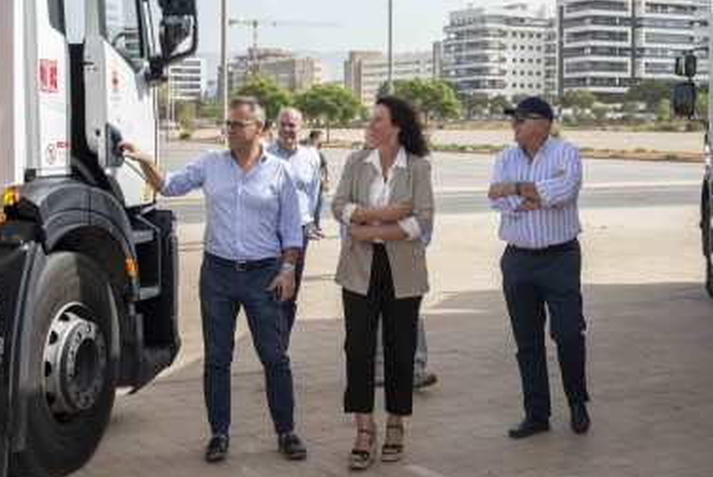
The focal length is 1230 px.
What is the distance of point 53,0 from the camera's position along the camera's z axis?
5522 mm

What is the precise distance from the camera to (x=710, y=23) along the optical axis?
32.7 ft

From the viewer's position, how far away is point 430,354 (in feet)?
29.2

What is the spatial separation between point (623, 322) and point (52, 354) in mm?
5968

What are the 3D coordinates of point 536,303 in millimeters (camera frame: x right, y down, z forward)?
(961, 345, 6597)

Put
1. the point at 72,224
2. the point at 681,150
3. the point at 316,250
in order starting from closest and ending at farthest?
1. the point at 72,224
2. the point at 316,250
3. the point at 681,150

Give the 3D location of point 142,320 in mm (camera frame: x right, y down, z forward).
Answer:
(-1138, 433, 6642)

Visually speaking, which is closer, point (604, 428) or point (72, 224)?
point (72, 224)

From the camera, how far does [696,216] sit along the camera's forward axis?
830 inches

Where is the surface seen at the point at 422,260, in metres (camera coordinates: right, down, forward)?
(0.32, 0.10, 5.98)

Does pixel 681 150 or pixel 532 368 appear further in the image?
pixel 681 150

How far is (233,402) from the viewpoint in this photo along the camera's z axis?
738 cm

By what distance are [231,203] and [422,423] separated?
1.77 meters

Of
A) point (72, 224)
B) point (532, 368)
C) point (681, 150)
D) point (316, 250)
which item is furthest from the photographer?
point (681, 150)

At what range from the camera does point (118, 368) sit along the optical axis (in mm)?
6014

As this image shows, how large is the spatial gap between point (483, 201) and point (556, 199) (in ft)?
61.3

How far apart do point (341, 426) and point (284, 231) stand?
4.32 ft

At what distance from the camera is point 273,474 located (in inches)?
230

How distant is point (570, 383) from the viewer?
259 inches

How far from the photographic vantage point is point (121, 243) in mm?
5880

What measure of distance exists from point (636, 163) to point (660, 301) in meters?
37.3

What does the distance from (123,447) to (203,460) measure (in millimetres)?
506

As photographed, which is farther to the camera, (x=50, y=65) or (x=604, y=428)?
(x=604, y=428)
